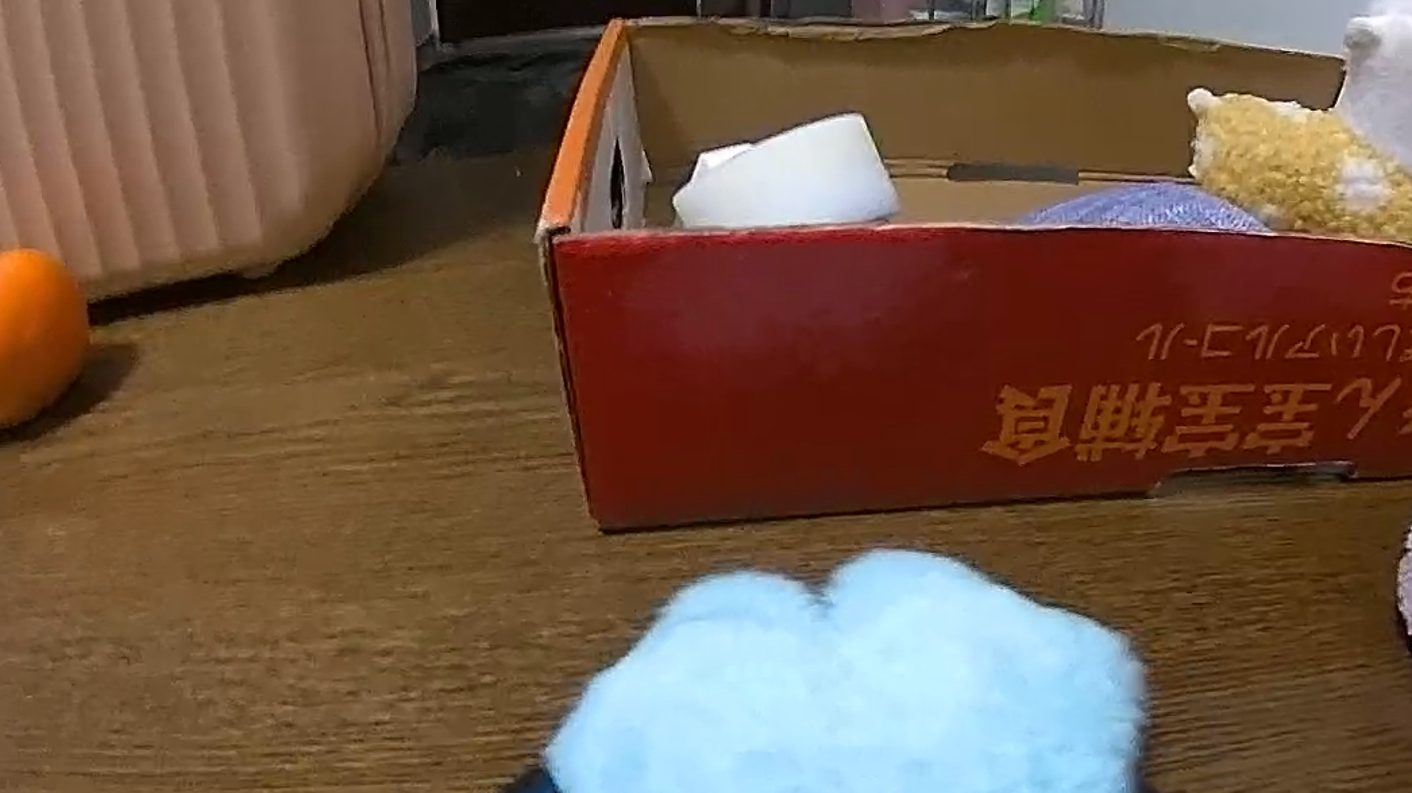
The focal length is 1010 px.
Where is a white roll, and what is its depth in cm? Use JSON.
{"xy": [786, 171], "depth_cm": 25.1}
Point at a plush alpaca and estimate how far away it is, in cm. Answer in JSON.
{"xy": [1366, 135], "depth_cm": 30.1}
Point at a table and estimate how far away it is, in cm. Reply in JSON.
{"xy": [234, 615], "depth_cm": 19.4}
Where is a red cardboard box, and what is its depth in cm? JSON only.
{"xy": [1112, 398], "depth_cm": 20.9}
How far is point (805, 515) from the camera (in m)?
0.222
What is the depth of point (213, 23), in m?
0.249
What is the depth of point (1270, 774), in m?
0.170
